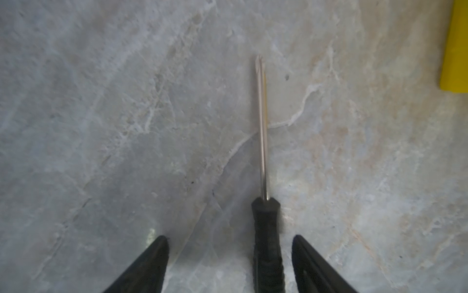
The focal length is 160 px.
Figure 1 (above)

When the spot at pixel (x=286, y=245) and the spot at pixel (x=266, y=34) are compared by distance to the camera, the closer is the spot at pixel (x=266, y=34).
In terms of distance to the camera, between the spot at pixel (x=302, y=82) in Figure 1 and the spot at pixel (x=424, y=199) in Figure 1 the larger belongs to the spot at pixel (x=424, y=199) in Figure 1.
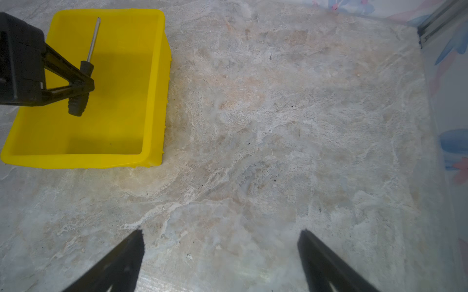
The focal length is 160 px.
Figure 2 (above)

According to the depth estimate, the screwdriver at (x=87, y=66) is 9.5 inches from the camera.
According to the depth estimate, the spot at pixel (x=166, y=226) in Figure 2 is 9.7 inches from the camera.
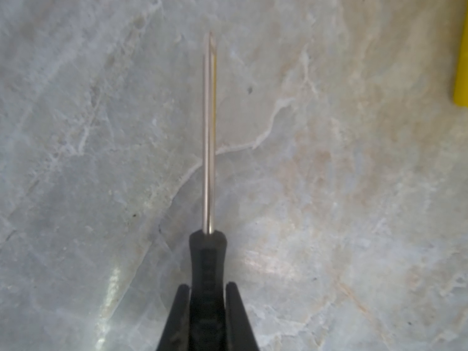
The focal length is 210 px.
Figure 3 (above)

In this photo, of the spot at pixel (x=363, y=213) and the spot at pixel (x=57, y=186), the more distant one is the spot at pixel (x=363, y=213).
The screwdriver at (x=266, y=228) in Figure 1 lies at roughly 3.6 inches from the camera.
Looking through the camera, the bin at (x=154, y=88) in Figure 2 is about 9.0 inches away.
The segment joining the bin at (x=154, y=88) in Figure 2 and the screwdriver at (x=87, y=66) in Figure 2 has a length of 4.3 inches.
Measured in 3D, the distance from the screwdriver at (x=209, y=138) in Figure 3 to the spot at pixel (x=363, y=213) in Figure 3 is 3.4 inches.
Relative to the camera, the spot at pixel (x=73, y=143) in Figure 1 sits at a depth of 3.3 inches.
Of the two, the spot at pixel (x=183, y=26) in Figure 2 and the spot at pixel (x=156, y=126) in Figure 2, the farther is the spot at pixel (x=183, y=26) in Figure 2.
